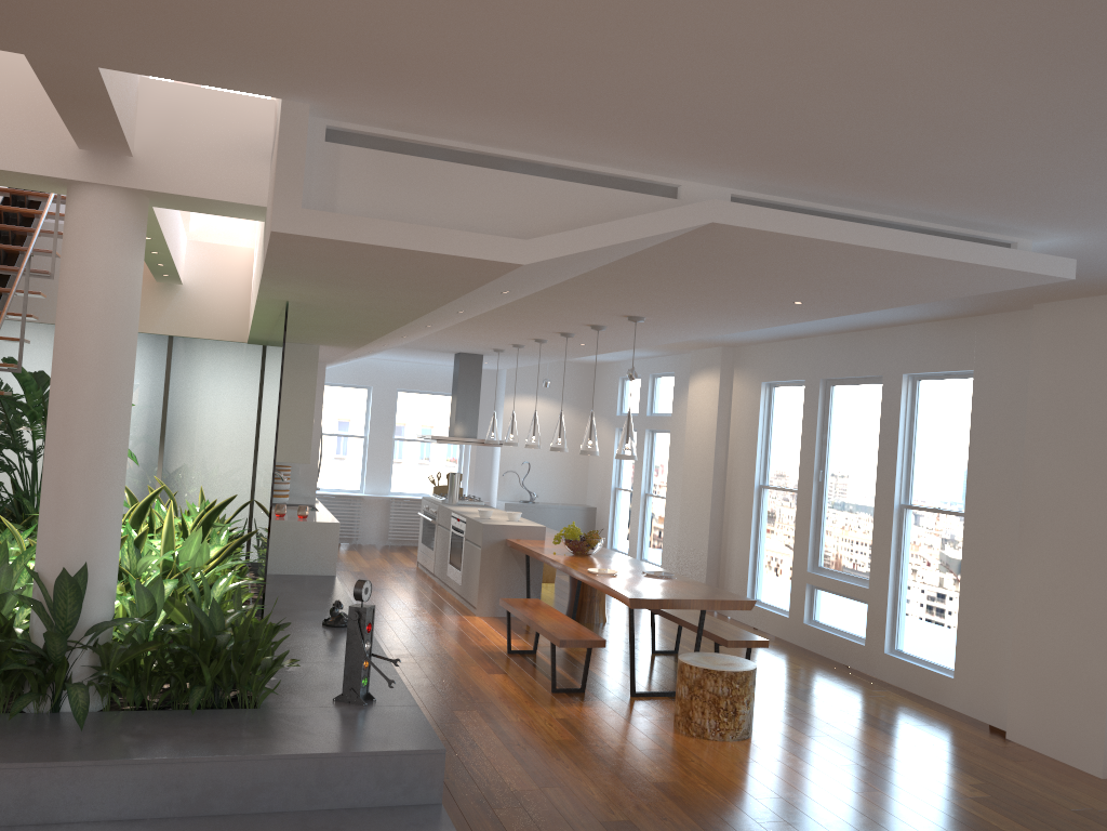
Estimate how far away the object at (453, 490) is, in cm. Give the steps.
Endpoints: (455, 472), (453, 503)
Physical size ≈ 34.7 cm
Size in pixels = √((455 − 453)² + (503 − 472)²) = 31 px
Focal length ≈ 960 px
Depth = focal length × physical size ÷ size in pixels = 960 × 34.7 ÷ 31 = 1074.6 cm
